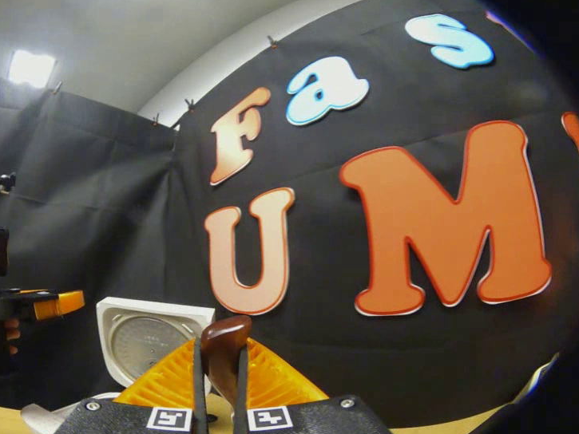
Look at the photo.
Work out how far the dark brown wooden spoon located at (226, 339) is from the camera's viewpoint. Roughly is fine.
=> Looking through the camera, the dark brown wooden spoon located at (226, 339) is about 111 mm away.
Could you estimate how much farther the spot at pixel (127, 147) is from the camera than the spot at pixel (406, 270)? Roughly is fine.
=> Measured from the camera, the spot at pixel (127, 147) sits behind the spot at pixel (406, 270) by 598 mm.
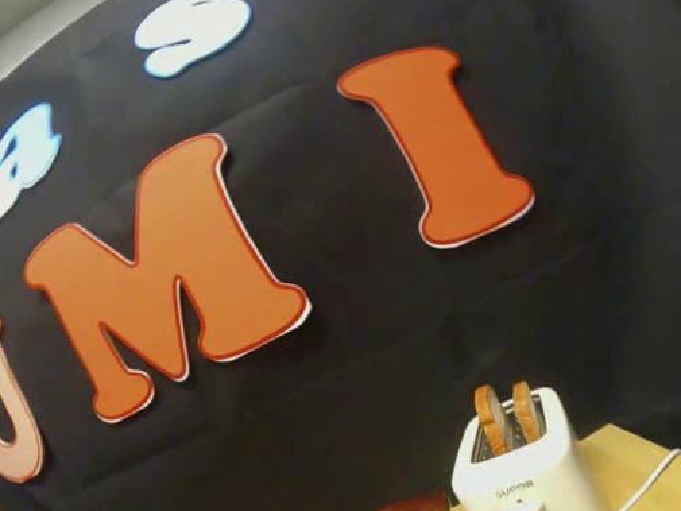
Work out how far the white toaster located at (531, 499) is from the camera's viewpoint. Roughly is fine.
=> Looking through the camera, the white toaster located at (531, 499) is about 293 mm away.
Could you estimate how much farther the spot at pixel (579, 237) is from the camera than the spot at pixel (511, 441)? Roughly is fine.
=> Measured from the camera, the spot at pixel (579, 237) sits behind the spot at pixel (511, 441) by 135 mm.
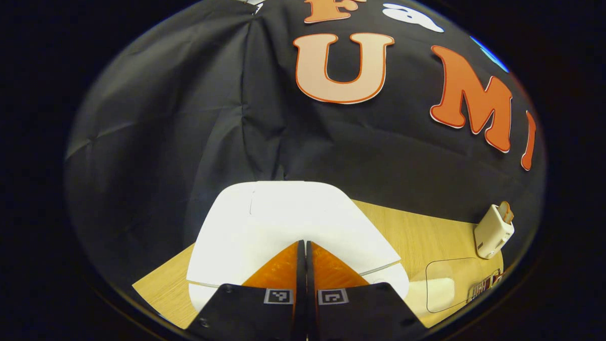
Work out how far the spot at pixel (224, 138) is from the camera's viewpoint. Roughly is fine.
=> Looking through the camera, the spot at pixel (224, 138) is about 592 mm away.
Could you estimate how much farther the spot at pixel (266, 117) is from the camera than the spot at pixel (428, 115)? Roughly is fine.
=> Measured from the camera, the spot at pixel (266, 117) sits behind the spot at pixel (428, 115) by 282 mm.
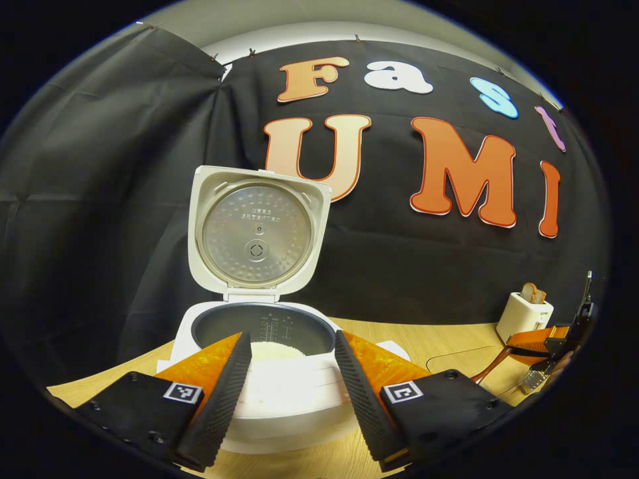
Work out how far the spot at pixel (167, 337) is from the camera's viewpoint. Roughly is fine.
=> Looking through the camera, the spot at pixel (167, 337) is about 535 mm away.
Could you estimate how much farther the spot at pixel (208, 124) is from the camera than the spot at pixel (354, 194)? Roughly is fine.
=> Measured from the camera, the spot at pixel (208, 124) sits behind the spot at pixel (354, 194) by 130 mm.
